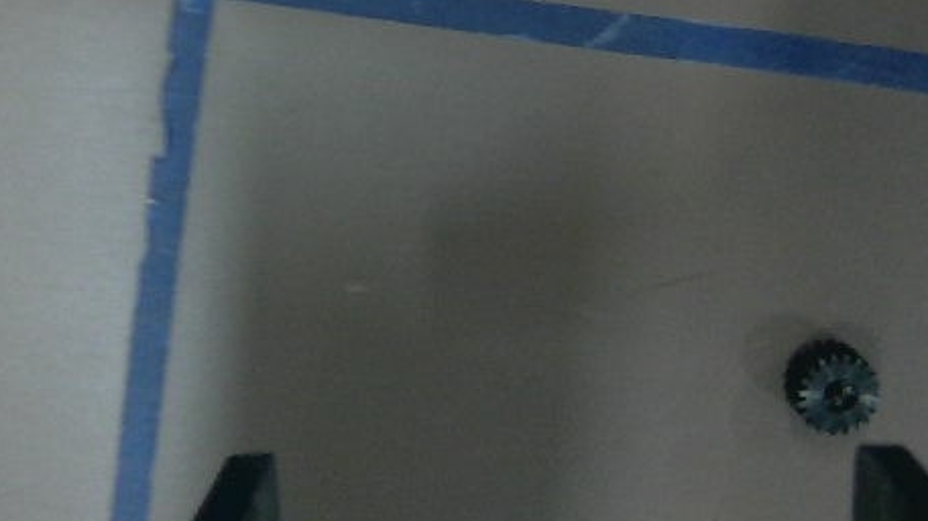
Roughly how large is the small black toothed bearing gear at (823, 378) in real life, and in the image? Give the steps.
Real size ≈ 2.5 cm
Edges: (796, 351), (866, 422)
Apparent size = √((866 − 796)² + (422 − 351)²) = 100 px
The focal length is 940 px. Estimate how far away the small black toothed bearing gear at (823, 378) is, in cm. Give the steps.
Depth = focal length × real size / apparent size = 940 × 2.5 / 100 = 23.5 cm
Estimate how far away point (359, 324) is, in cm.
23.0
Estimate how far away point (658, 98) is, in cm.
22.3
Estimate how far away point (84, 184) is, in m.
0.224
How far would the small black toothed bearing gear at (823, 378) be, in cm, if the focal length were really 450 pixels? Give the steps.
Depth = focal length × real size / apparent size = 450 × 2.5 / 100 = 11.2 cm
